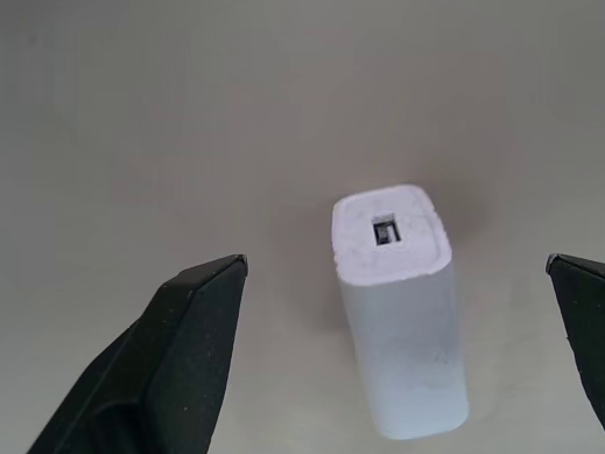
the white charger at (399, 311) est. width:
2.3 centimetres
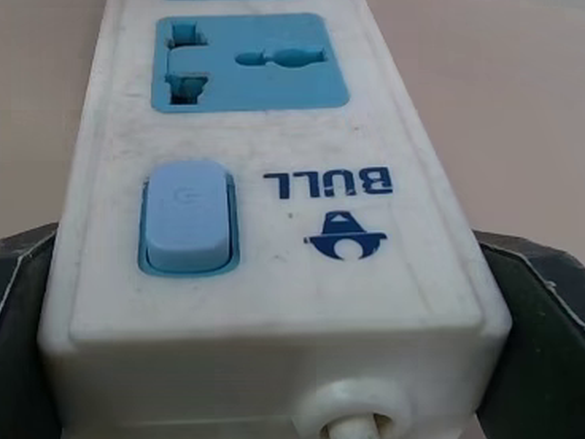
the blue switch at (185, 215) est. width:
1.1 centimetres
